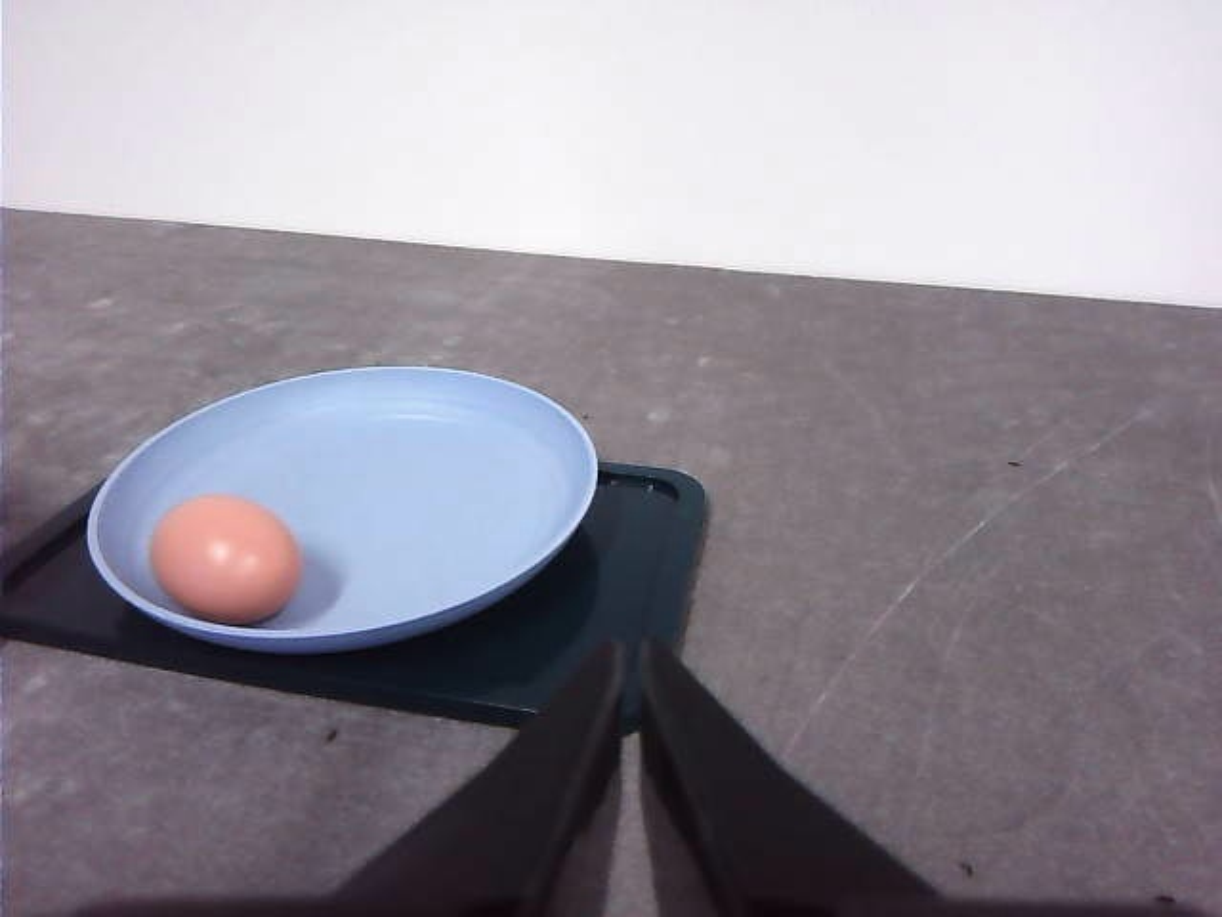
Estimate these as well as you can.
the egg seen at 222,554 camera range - 30 centimetres
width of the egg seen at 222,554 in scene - 5 centimetres
